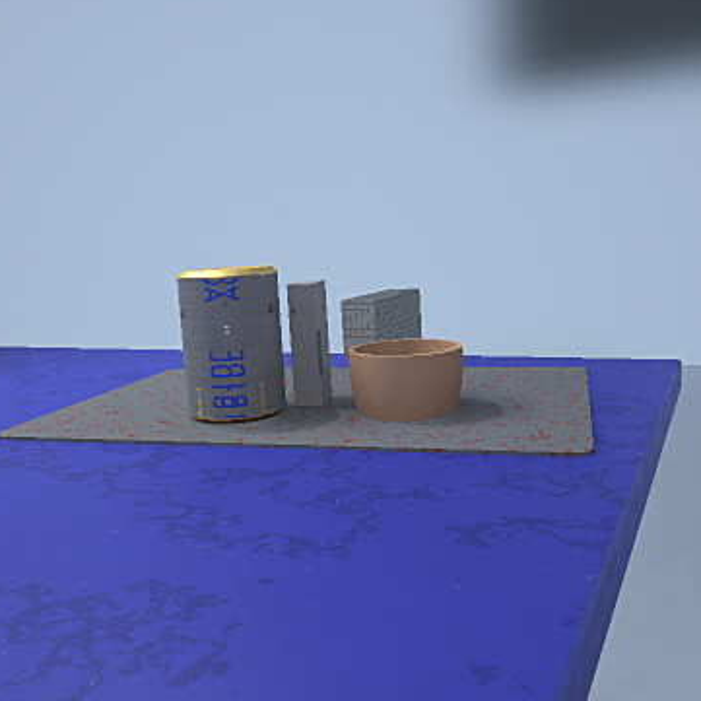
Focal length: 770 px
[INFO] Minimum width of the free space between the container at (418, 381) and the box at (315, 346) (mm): 26
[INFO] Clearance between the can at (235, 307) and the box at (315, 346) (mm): 7
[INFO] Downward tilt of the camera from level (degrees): 9
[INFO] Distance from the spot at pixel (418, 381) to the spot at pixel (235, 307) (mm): 136
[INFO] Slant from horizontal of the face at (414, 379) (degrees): 87
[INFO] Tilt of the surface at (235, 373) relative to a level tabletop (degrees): 90
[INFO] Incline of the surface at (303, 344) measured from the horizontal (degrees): 90
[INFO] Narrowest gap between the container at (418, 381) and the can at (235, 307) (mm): 50
